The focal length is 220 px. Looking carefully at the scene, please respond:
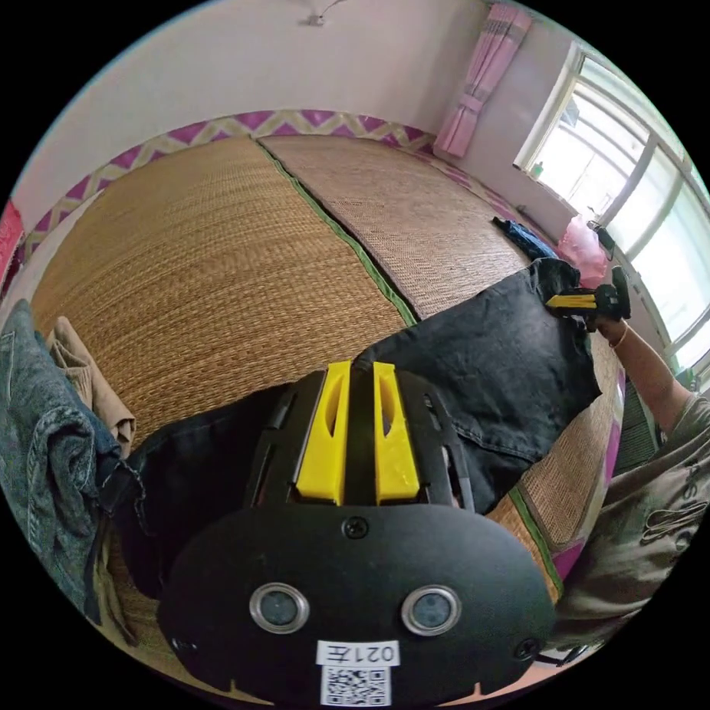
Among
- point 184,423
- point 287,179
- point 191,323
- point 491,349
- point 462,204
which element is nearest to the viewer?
point 184,423

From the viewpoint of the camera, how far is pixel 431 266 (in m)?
0.54

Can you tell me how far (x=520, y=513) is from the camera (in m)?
0.27

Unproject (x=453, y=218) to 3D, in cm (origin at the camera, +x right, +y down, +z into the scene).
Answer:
(43.3, -61.2, 80.0)

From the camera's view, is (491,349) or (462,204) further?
(462,204)

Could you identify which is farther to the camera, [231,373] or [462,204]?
[462,204]

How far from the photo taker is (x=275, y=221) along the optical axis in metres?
0.49

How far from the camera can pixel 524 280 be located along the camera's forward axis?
636mm

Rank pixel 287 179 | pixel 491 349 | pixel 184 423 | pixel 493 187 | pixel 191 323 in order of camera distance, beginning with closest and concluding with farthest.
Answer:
pixel 184 423 → pixel 191 323 → pixel 491 349 → pixel 287 179 → pixel 493 187

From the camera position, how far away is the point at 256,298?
36.0 centimetres

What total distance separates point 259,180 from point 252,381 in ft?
2.71

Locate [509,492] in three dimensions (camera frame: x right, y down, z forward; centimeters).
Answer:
(28.2, 25.0, 28.5)

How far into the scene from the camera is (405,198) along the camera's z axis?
2.602 ft

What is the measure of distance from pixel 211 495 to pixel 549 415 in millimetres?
645

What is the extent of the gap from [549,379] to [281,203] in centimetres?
90.7

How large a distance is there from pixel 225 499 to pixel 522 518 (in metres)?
0.50

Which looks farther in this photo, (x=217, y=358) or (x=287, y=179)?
(x=287, y=179)

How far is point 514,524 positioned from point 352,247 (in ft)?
2.25

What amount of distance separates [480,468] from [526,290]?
663mm

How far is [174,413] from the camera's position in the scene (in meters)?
0.24

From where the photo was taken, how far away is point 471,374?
0.37 meters

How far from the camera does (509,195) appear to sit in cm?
159.6

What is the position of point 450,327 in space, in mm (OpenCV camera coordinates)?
(199, -58, 425)
